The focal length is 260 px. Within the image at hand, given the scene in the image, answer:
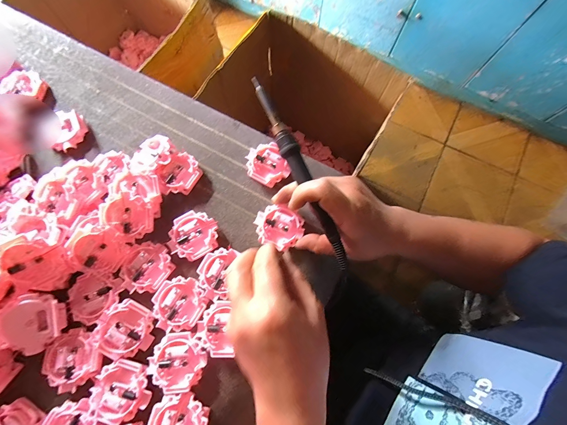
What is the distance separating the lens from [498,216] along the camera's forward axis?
1.022 meters

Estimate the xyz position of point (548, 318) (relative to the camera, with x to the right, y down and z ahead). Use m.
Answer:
(0.231, 0.092, 0.226)

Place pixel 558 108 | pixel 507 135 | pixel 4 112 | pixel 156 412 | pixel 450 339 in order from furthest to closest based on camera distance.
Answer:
pixel 507 135, pixel 558 108, pixel 4 112, pixel 450 339, pixel 156 412

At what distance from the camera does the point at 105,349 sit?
0.255 metres

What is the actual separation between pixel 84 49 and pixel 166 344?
432mm

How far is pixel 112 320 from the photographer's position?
0.262 metres

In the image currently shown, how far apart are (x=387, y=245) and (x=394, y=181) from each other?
0.854 meters

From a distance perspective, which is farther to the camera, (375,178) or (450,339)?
(375,178)

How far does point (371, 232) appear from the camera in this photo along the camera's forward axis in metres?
0.260

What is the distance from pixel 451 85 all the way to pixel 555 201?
62.0cm

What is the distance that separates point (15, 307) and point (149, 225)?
13.3 centimetres

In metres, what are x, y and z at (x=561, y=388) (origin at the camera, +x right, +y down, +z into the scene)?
(0.191, 0.121, 0.179)

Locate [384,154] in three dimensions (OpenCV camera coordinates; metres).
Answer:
(0.414, -0.240, 1.071)

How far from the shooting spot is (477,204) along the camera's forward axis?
1.039 meters

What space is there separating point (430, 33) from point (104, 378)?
128.7 centimetres

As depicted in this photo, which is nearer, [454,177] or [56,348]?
[56,348]

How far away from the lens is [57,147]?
13.01 inches

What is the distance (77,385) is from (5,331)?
82 mm

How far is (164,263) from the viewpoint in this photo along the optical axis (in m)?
0.282

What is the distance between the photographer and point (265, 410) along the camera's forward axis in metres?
0.201

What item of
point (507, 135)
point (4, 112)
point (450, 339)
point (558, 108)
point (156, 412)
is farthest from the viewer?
point (507, 135)

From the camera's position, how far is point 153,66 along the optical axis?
24.65 inches

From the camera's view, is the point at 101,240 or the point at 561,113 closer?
the point at 101,240
